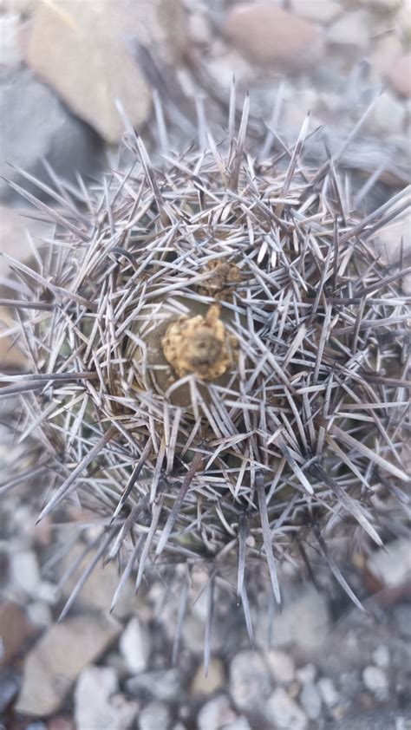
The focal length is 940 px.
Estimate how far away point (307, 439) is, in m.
0.184
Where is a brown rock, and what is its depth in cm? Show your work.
Location: (62, 661)
Edges: (18, 712), (101, 615)
Size in pixels = sqrt((101 - 18)^2 + (712 - 615)^2) = 128 px
Actual size: about 3.3 cm
Depth = focal length * actual size / size in pixels = 940 * 3.3 / 128 = 24.2 cm
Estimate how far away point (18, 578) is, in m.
0.263
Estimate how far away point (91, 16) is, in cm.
30.7
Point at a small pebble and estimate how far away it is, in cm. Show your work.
Location: (249, 681)
Edges: (247, 651), (250, 710)
Size in pixels = sqrt((250 - 247)^2 + (710 - 651)^2) = 59 px
Actual size: about 1.5 cm
Depth = focal length * actual size / size in pixels = 940 * 1.5 / 59 = 23.9 cm
